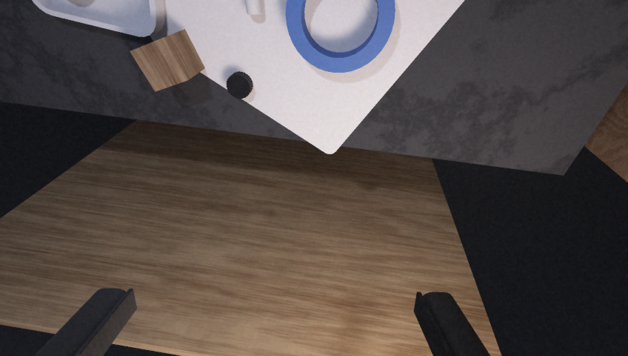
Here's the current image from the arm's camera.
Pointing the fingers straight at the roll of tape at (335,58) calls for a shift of 41 millimetres to the right and 95 millimetres up.
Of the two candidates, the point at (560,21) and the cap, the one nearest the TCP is the cap.
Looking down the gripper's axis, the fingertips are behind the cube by 255 millimetres.
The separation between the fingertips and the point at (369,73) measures 298 millimetres.
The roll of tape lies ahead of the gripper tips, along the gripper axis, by 251 millimetres.
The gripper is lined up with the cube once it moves 135 millimetres to the left and 93 millimetres up.
